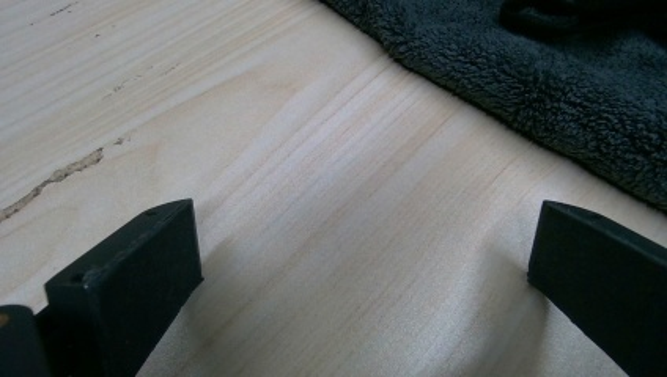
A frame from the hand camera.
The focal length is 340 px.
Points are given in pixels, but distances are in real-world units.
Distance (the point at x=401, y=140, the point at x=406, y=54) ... 3.7 centimetres
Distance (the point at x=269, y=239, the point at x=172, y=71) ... 8.1 centimetres
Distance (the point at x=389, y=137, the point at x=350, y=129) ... 1.4 centimetres
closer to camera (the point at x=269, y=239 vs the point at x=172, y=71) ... The point at x=269, y=239
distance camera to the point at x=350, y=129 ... 12.0 centimetres
